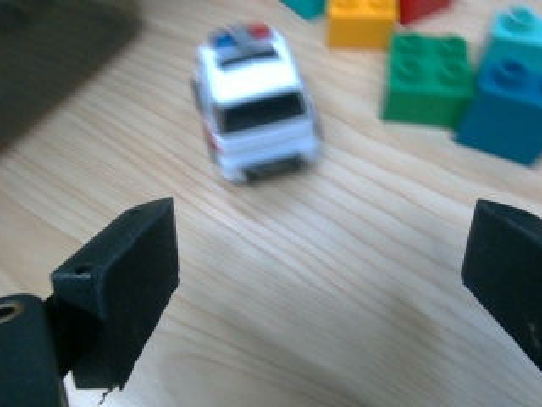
Query: Estimate the camera's range to the surface at (234, 323).
Result: It's about 11.7 cm away.
Query: Between the toy police car at (256, 100) and the surface at (309, 124), how far is it?
Result: I get 2.1 cm.
Query: the depth at the toy police car at (256, 100)?
Result: Depth: 12.0 cm.
Query: At what distance from the camera does the surface at (249, 38) appear?
Result: The depth is 12.9 cm.
Query: What's the distance to the surface at (314, 202) from the camera position?
Result: It's about 13.8 cm away.
Query: i need the depth for the surface at (29, 207)
Result: 14.7 cm or so.
